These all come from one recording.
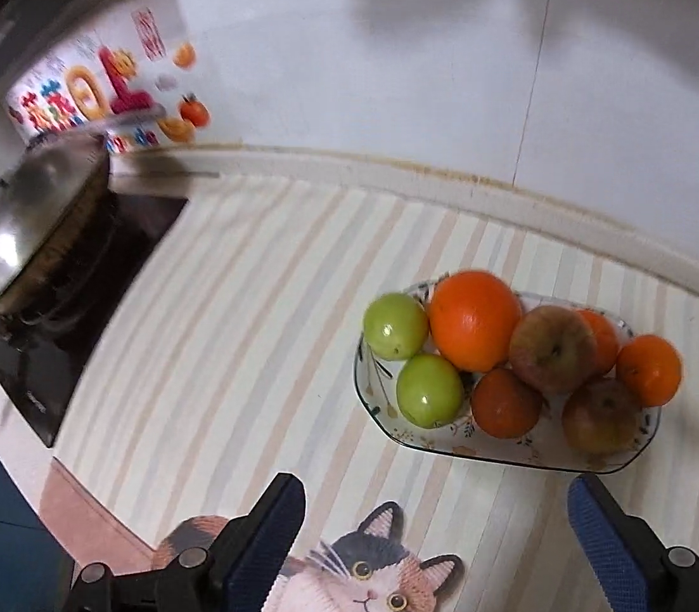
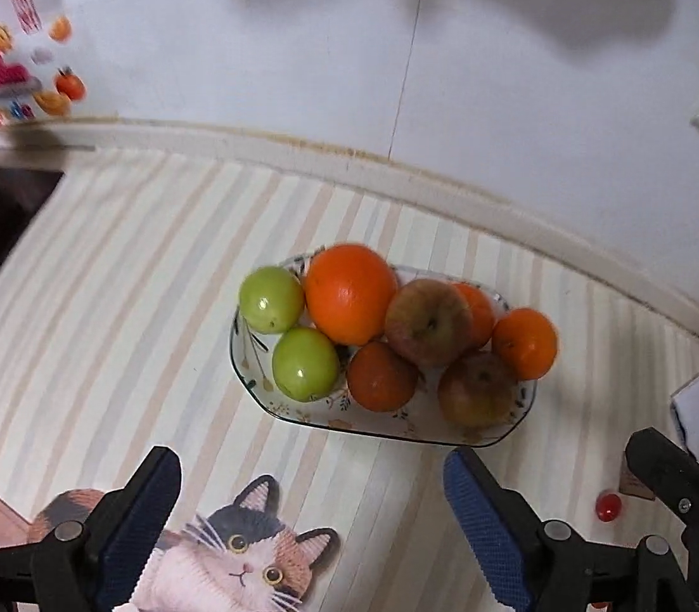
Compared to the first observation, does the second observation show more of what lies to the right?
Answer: yes
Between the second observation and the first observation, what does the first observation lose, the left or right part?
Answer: right
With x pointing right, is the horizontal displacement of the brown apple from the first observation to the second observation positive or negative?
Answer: negative
